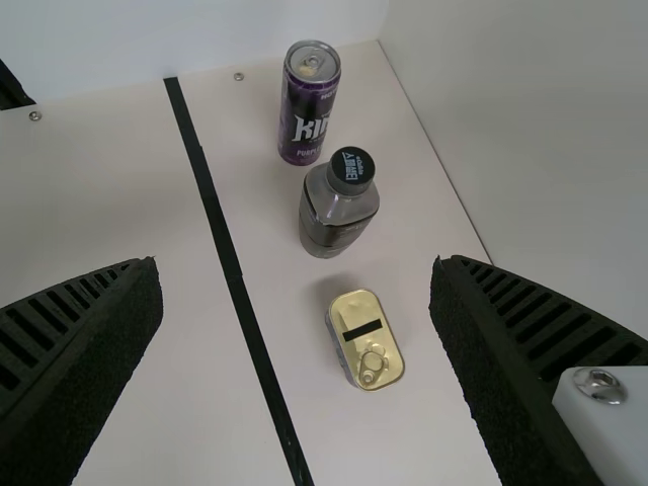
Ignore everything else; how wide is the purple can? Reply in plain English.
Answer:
Looks like 0.05 m.
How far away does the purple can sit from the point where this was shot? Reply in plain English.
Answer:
0.38 m or so.
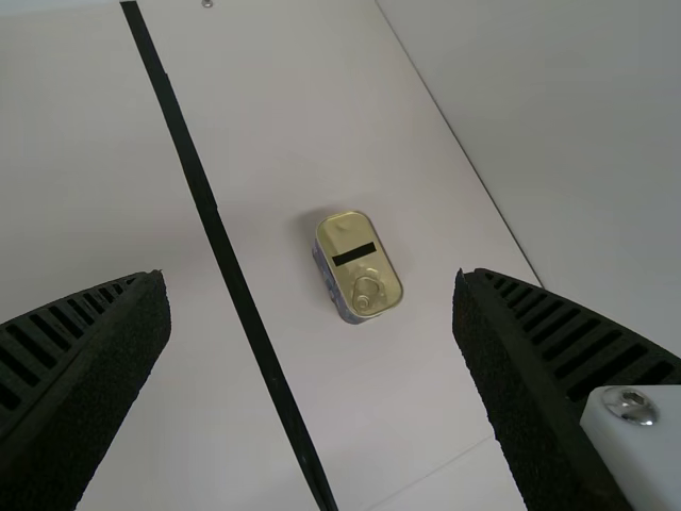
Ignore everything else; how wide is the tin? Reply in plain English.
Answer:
Looks like 0.06 m.
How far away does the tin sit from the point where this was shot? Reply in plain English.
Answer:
0.38 m or so.
